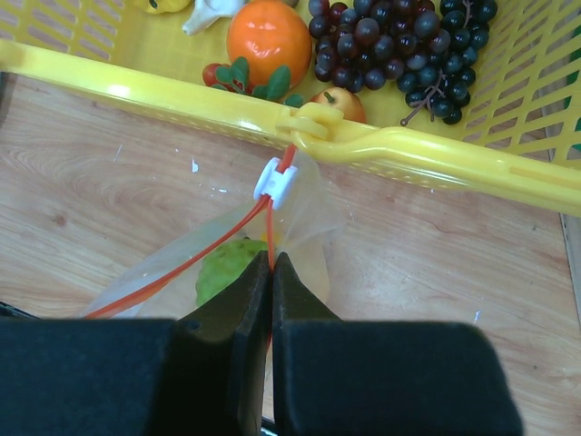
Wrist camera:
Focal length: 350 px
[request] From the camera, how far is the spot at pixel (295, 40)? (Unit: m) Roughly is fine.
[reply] 0.32 m, roughly.
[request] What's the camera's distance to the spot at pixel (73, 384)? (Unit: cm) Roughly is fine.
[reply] Roughly 3 cm.
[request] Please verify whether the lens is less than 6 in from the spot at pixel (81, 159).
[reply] nope
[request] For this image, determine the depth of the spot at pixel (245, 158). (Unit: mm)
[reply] About 382 mm.
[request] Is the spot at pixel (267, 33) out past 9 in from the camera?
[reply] yep
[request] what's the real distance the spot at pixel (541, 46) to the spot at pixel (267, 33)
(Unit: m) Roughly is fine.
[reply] Somewhere around 0.21 m.
